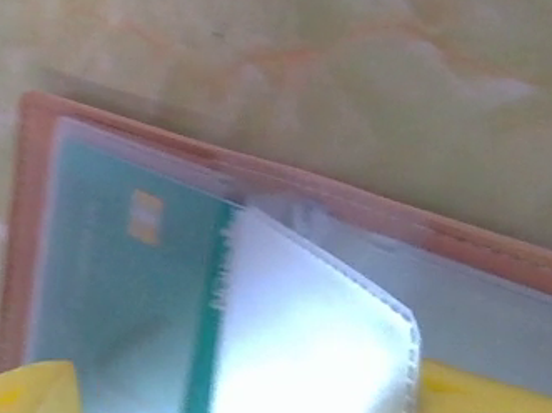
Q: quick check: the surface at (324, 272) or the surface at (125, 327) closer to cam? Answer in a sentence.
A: Of the surface at (324, 272) and the surface at (125, 327), the camera is closer to the surface at (324, 272).
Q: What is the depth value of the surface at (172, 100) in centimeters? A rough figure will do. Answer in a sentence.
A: The surface at (172, 100) appears at a camera distance of 14 cm.
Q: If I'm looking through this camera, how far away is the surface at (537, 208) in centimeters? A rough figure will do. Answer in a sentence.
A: Measured from the camera, the surface at (537, 208) is 11 cm away.
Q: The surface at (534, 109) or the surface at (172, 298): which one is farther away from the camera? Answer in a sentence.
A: Checking the surface at (534, 109) against the surface at (172, 298), the farther from the camera turns out to be the surface at (172, 298).
